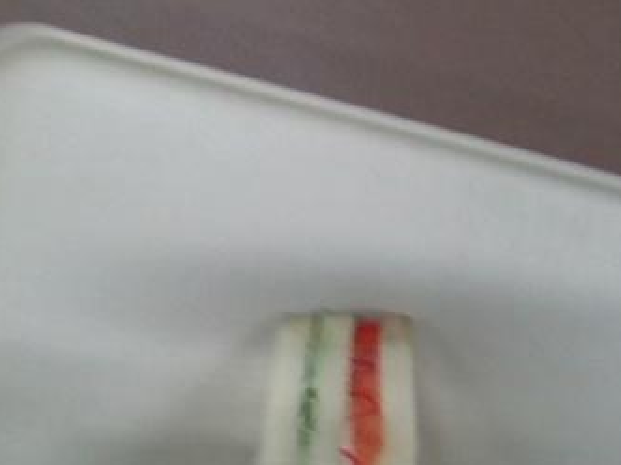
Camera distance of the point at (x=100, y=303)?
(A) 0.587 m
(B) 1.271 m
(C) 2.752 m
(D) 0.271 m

D

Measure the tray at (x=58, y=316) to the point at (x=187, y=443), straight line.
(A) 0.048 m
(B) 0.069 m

B

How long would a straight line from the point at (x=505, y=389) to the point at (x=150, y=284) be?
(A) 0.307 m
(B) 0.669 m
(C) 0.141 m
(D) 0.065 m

C

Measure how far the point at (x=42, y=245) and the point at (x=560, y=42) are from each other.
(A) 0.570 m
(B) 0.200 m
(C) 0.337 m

B

